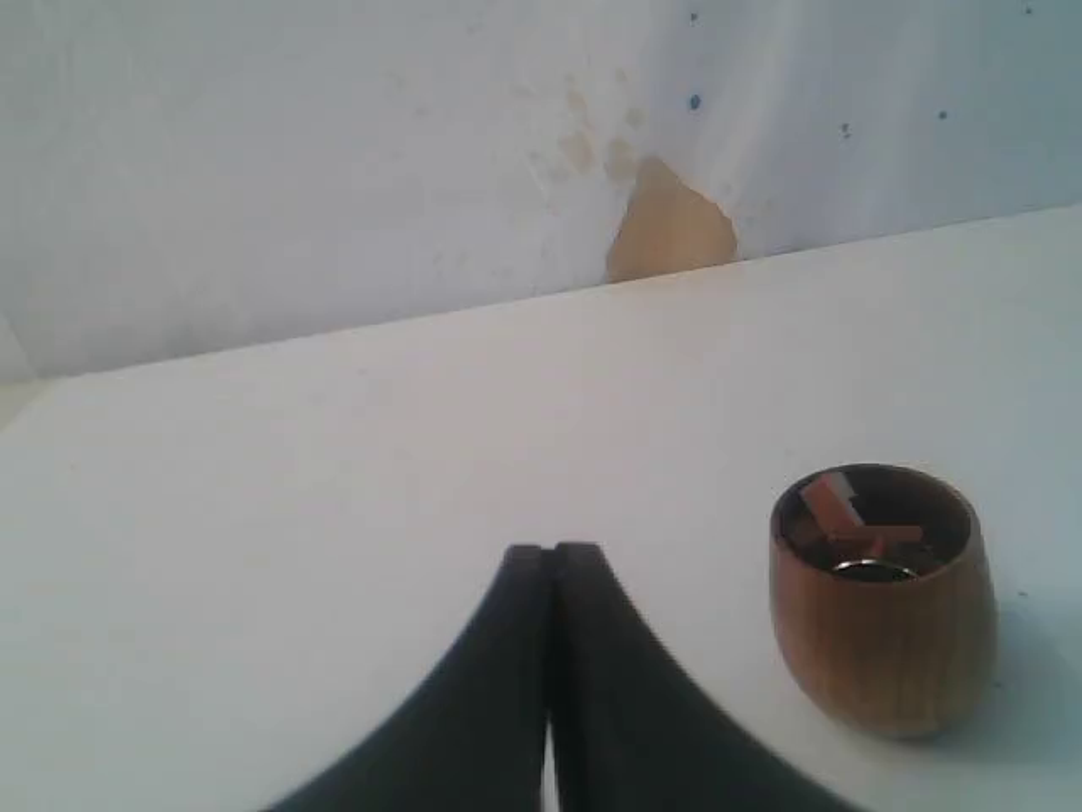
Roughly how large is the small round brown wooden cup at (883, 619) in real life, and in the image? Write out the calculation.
Physical size ≈ 8.9 cm
Edges: (883, 466), (883, 733)
Size in the image = 733 - 466 = 267 px
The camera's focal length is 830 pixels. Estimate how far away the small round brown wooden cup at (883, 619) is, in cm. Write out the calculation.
Distance = focal length · physical size / size in the image = 830 · 8.9 / 267 = 27.7 cm
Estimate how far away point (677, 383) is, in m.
0.56
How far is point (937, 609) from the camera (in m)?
0.26
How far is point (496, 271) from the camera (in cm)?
77.7
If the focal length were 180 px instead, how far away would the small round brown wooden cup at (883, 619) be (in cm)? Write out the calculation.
Distance = focal length · physical size / size in the image = 180 · 8.9 / 267 = 6.0 cm
